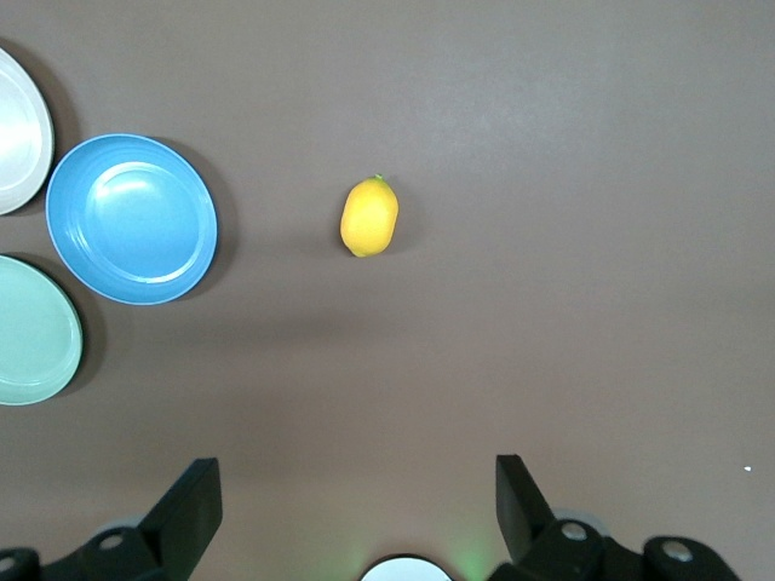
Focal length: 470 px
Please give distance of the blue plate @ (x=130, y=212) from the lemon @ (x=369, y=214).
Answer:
The vector from the blue plate @ (x=130, y=212) to the lemon @ (x=369, y=214) has a length of 0.293 metres.
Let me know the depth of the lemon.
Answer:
The lemon is at a depth of 0.499 metres.
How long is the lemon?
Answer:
The longest visible dimension of the lemon is 0.095 metres.
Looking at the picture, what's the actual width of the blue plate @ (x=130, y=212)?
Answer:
Side to side, the width of the blue plate @ (x=130, y=212) is about 0.196 metres.
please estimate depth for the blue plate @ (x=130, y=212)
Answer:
Judging by eye, the blue plate @ (x=130, y=212) is 0.553 metres from the camera.
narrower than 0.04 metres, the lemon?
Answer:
No
